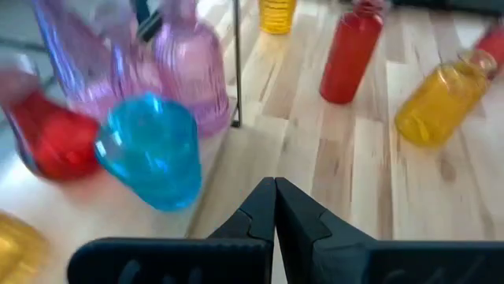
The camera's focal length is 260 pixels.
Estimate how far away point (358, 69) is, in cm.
31.4
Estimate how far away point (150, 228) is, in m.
0.213
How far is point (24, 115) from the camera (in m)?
0.182
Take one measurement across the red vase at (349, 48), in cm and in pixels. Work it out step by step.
True size: about 4.9 cm
Endpoints: (332, 42), (370, 57)
Apparent size = sqrt((370 - 332)^2 + (57 - 42)^2) = 41 px
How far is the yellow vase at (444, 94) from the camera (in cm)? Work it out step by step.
True size: about 5.6 cm
Endpoints: (425, 78), (467, 113)
Apparent size = sqrt((467 - 425)^2 + (113 - 78)^2) = 55 px
Depth = focal length * true size / apparent size = 260 * 5.6 / 55 = 26.5 cm
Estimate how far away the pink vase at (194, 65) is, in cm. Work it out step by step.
True size: about 5.2 cm
Endpoints: (160, 72), (222, 61)
Apparent size = sqrt((222 - 160)^2 + (72 - 61)^2) = 63 px
Depth = focal length * true size / apparent size = 260 * 5.2 / 63 = 21.5 cm
